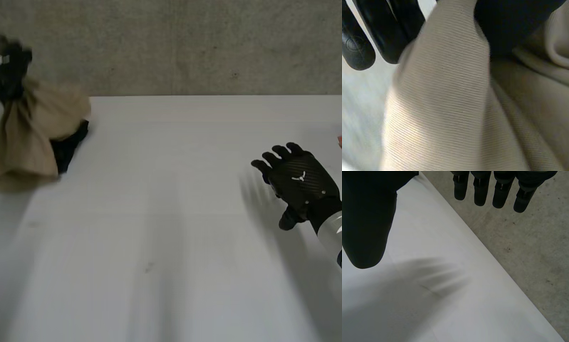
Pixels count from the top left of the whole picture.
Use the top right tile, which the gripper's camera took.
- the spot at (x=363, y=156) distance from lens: 48.6 cm
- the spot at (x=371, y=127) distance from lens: 48.6 cm
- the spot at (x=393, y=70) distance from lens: 48.9 cm
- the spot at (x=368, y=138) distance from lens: 48.6 cm
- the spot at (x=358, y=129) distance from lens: 48.2 cm
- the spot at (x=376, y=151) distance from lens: 48.9 cm
